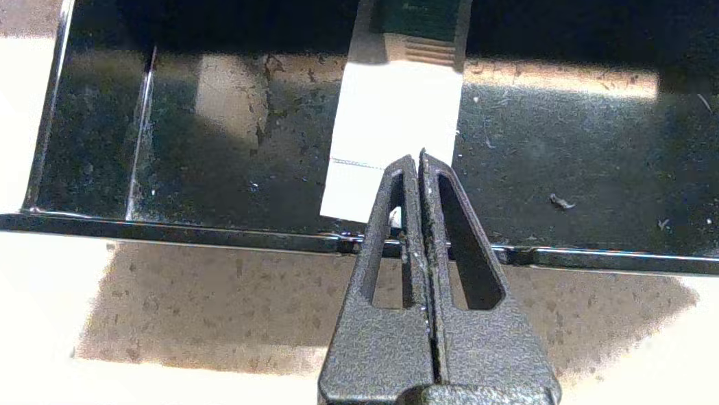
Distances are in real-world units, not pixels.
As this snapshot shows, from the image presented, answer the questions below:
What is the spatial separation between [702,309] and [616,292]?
1.13 inches

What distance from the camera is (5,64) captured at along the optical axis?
170 millimetres

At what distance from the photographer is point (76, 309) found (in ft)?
0.50

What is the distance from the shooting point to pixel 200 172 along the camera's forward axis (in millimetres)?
166

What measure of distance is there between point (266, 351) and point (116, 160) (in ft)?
0.28

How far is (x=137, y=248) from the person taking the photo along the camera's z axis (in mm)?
156

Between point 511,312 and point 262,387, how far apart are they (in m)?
0.10

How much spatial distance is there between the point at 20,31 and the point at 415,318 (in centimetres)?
18.8

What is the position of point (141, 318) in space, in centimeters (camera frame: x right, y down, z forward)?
(-7.3, 3.9, 15.1)

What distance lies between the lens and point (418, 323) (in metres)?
0.08

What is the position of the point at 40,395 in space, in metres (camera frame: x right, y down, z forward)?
(-0.104, 0.063, 0.149)

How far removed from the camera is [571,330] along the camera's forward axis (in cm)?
14.2

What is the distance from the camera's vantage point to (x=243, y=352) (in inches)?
5.79

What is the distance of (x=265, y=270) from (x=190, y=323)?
0.03 m

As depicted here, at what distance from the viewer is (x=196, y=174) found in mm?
166

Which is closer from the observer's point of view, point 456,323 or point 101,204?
point 456,323

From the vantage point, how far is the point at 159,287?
153mm

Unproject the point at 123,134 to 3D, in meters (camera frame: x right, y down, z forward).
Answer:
(-0.085, -0.024, 0.162)

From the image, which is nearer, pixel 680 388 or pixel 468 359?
pixel 468 359

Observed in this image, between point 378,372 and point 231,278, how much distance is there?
0.09m

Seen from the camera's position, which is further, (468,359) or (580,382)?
(580,382)
